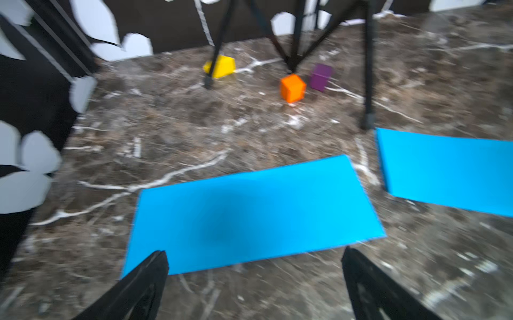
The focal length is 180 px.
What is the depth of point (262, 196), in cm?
24.4
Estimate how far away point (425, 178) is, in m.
0.239
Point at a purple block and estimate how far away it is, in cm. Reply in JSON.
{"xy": [321, 74], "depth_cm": 30.8}
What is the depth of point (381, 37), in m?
0.391
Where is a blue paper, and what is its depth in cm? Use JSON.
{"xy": [457, 172], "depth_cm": 23.8}
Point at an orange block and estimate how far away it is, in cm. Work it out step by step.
Location: (292, 87)
Opposite edges: (281, 94), (304, 82)
Apparent span = sqrt((304 - 281)^2 + (94 - 82)^2) = 26 px
Real span: about 4.3 cm
Depth = focal length * real span / apparent span = 180 * 4.3 / 26 = 29.8 cm
